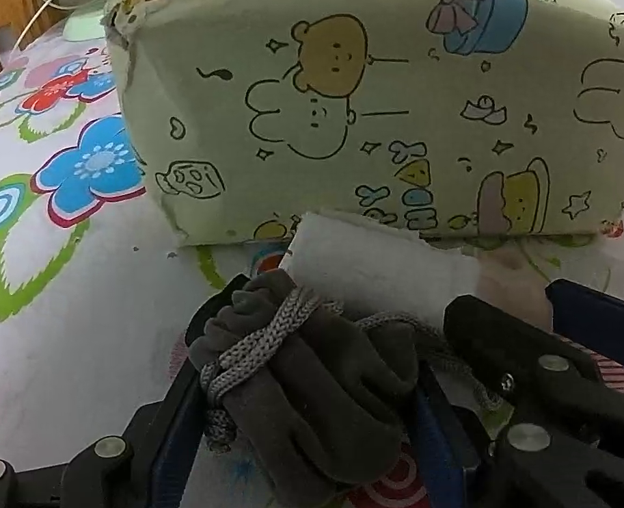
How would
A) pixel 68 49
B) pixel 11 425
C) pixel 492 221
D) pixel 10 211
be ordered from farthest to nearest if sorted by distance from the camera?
pixel 68 49 → pixel 10 211 → pixel 492 221 → pixel 11 425

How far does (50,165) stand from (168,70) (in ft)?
0.526

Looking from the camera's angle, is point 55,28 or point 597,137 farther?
point 55,28

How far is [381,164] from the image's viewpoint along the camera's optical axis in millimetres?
128

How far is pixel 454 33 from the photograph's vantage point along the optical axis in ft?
0.312

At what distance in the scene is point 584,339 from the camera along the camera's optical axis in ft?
0.385

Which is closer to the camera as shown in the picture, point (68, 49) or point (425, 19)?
point (425, 19)

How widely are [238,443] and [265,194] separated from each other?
7.7 centimetres

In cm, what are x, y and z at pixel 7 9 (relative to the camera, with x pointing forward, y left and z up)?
(41.6, 44.2, 35.9)

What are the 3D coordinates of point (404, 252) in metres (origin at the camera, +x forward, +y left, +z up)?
(0.130, -0.029, 0.001)

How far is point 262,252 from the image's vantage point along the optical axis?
162 mm

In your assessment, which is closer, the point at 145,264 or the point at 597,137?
the point at 597,137

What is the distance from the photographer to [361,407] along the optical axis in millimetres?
94

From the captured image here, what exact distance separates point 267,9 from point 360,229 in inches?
2.91

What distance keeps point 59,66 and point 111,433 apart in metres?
0.358

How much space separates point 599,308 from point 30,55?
0.543m

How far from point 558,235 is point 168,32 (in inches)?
6.76

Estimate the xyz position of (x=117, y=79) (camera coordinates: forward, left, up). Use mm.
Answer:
(103, 55, 49)

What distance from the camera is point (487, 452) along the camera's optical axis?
7.1 centimetres

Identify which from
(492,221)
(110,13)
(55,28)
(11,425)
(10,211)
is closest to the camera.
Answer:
(110,13)

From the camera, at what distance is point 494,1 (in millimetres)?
87

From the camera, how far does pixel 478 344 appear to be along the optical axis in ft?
0.301

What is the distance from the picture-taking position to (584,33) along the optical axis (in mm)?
91
